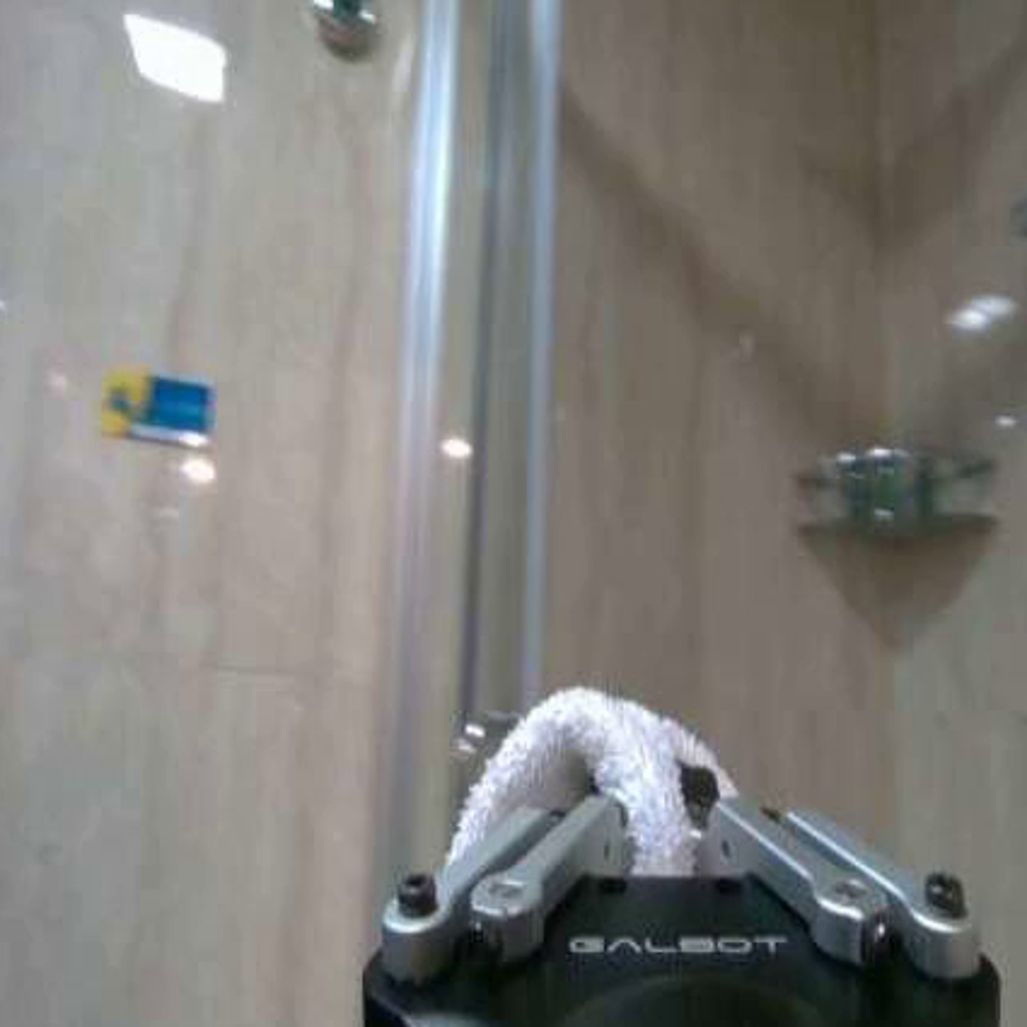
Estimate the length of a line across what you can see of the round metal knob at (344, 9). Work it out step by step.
Physical size ≈ 9.1 cm
Endpoints: (310, 9), (375, 9)
Size in pixels = 375 − 310 = 65 px
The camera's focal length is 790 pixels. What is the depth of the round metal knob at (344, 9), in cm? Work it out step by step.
Distance = focal length × physical size ÷ size in pixels = 790 × 9.1 ÷ 65 = 110.6 cm
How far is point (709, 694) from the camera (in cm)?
125.4
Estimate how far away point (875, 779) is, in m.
1.359
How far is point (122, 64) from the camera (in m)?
1.019
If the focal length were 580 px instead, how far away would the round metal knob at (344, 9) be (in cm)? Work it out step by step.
Distance = focal length × physical size ÷ size in pixels = 580 × 9.1 ÷ 65 = 81.2 cm
